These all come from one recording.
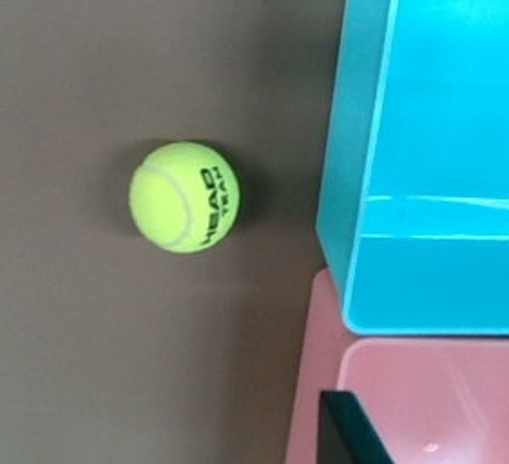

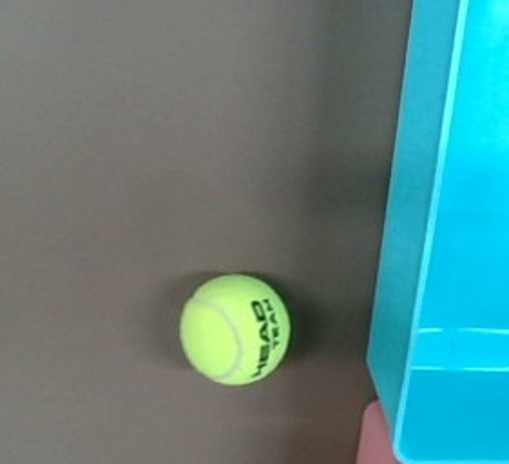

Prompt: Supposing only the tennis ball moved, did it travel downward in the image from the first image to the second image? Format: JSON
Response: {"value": "yes"}

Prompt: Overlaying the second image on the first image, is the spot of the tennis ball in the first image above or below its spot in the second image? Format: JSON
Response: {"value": "above"}

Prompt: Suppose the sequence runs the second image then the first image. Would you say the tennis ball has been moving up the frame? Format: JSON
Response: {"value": "yes"}

